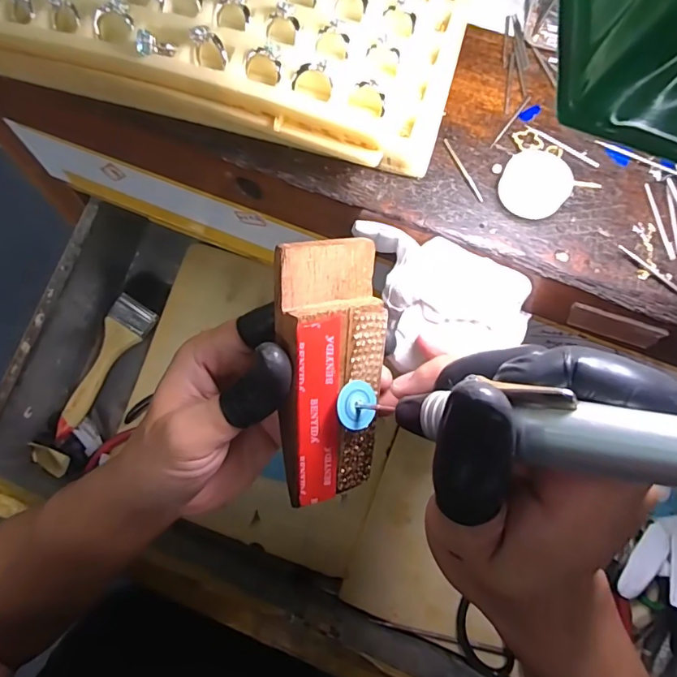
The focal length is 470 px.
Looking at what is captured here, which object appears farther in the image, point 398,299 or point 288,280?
point 398,299

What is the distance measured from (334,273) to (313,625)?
0.290m

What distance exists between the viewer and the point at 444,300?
238 mm

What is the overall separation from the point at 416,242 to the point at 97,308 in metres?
0.376

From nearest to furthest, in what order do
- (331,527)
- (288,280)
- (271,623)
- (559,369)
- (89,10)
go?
(559,369) < (288,280) < (89,10) < (271,623) < (331,527)

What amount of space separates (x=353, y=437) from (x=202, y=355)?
8.8 centimetres

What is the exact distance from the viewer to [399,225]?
24.1 centimetres

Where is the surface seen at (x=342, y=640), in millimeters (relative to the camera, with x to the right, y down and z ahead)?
(3, 229, 358)

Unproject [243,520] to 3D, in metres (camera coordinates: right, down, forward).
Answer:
(-0.090, 0.172, 0.445)

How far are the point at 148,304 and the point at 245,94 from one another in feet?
1.050

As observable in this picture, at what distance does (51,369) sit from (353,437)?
358mm

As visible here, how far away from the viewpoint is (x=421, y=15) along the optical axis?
231 millimetres

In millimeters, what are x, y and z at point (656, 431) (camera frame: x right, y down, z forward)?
(79, 23, 117)

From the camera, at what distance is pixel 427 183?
0.805ft

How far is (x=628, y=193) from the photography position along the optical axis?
24.4cm

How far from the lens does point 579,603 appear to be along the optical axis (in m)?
0.197

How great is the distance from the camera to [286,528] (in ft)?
1.458

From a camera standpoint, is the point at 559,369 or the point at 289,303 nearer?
the point at 559,369

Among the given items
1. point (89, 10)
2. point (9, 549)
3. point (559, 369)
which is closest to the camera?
point (559, 369)

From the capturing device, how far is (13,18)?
0.239m

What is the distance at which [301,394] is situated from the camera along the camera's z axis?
0.210 metres

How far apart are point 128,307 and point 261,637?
33.2 centimetres

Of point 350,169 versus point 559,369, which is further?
point 350,169
